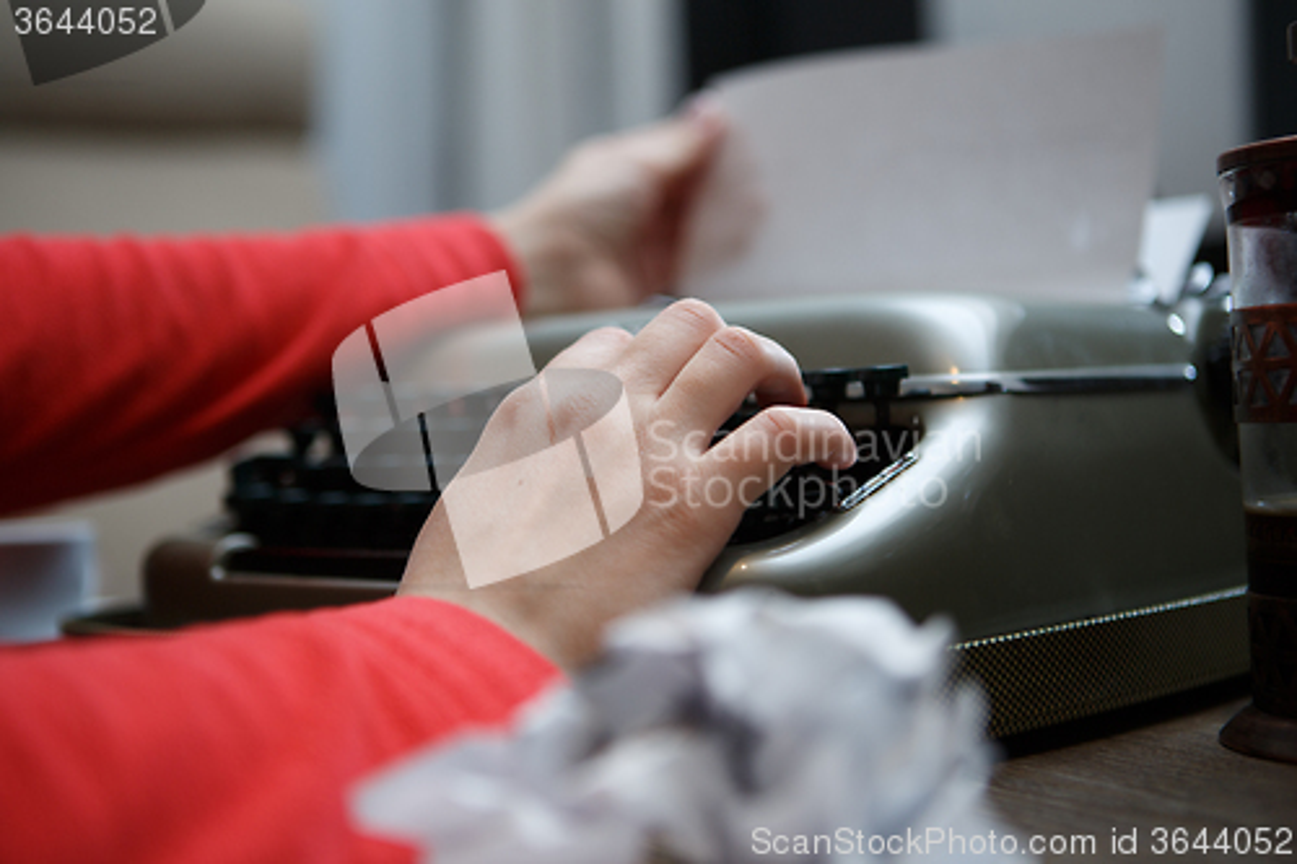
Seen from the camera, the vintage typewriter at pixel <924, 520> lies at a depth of 45.0 centimetres.
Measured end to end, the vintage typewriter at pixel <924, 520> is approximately 32.0 centimetres.
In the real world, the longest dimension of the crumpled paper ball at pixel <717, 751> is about 11.5 centimetres.
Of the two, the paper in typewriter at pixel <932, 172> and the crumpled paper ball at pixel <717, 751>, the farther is the paper in typewriter.
